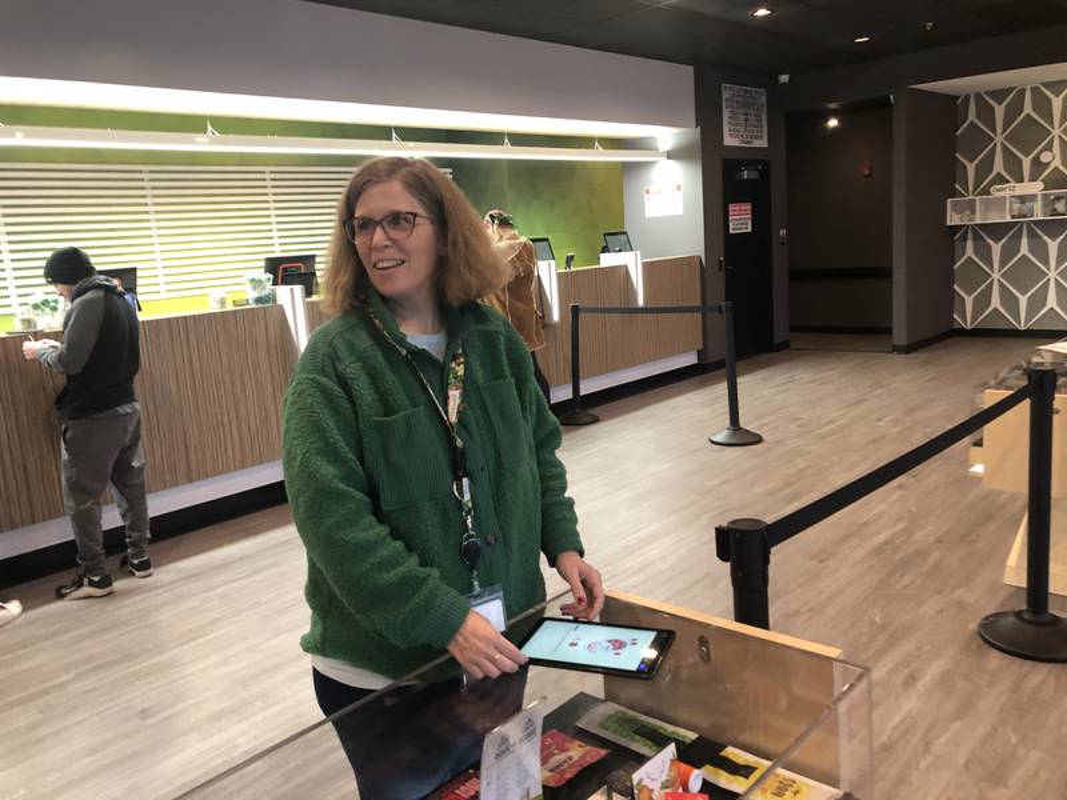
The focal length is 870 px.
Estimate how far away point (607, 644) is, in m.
1.311
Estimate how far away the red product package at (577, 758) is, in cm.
121.2
